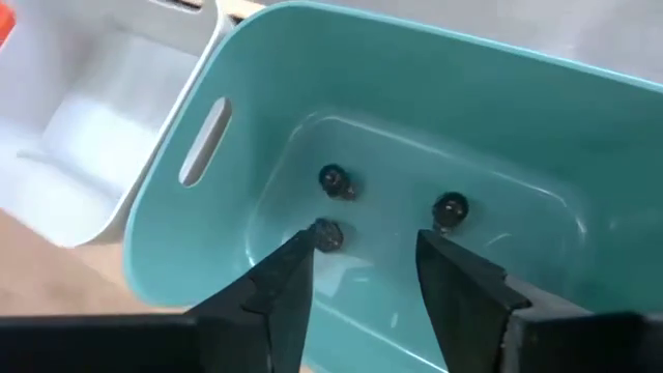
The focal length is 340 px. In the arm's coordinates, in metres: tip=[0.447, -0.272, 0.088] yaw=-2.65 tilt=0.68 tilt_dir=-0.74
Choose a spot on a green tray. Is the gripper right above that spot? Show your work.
Green tray: at (538, 123)
Spot straight below the gripper: (396, 259)
Gap right in the image ≈ 0.069 m
Gap up in the image ≈ 0.055 m
Image right, in the arm's axes = (cos(yaw), sin(yaw)) = (cos(-2.65), sin(-2.65)) = (-0.882, -0.472)
Image up, in the arm's axes = (-sin(yaw), cos(yaw)) = (0.472, -0.882)
Move = gap right × image right + gap up × image up = 0.069 × (-0.882, -0.472) + 0.055 × (0.472, -0.882) = (-0.035, -0.081) m
Target = tip + move = (0.447, -0.272) + (-0.035, -0.081) = (0.412, -0.353) m
Distance to move = √((-0.035)² + (-0.081)²) = 0.088 m
Lined up (within 0.02 m)? 0.088 ≥ 0.02, so no
